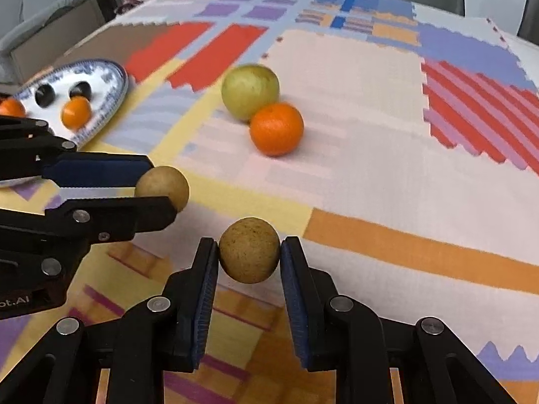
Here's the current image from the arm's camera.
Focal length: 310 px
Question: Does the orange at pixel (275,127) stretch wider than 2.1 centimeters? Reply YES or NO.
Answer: YES

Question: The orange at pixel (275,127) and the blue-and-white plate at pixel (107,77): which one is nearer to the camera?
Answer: the orange

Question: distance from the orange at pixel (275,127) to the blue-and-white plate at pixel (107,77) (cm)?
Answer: 24 centimeters

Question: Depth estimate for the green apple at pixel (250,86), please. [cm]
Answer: 24 centimeters

